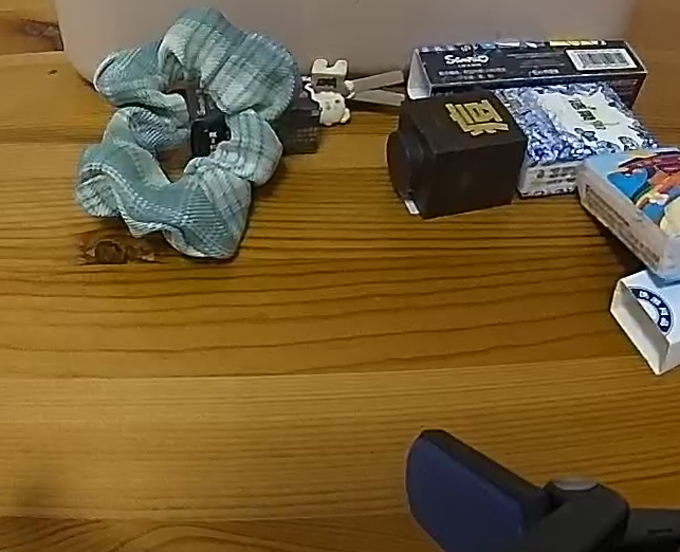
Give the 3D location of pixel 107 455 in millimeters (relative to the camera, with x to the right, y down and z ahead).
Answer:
(-66, 52, 218)

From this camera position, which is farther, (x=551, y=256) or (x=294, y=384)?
(x=551, y=256)

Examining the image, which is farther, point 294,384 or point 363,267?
point 363,267

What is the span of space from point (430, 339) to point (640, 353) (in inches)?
2.99

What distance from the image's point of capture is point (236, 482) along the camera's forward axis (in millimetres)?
217

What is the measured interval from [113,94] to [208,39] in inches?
1.54

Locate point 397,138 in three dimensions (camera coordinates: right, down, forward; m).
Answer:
(0.022, -0.050, 0.289)

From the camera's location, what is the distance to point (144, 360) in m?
0.243

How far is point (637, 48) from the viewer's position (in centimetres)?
40.3

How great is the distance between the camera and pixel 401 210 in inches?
11.78

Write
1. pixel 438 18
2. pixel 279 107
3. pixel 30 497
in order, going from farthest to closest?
pixel 438 18
pixel 279 107
pixel 30 497

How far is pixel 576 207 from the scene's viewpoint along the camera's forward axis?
1.014ft

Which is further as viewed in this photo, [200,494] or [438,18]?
[438,18]

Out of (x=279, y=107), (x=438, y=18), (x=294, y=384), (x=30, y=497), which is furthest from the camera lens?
(x=438, y=18)

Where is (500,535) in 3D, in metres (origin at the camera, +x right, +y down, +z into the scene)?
(0.025, 0.038, 0.111)

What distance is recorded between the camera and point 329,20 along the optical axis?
31.1 cm

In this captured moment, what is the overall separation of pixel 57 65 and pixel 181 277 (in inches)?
6.08

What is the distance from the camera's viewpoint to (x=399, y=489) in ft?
0.725

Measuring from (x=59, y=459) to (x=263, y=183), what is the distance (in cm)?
12.2

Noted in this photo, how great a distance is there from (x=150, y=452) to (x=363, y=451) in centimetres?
6.2

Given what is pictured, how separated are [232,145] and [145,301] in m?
0.064

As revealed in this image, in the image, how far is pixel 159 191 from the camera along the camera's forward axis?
0.256m

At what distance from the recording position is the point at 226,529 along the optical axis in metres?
0.207
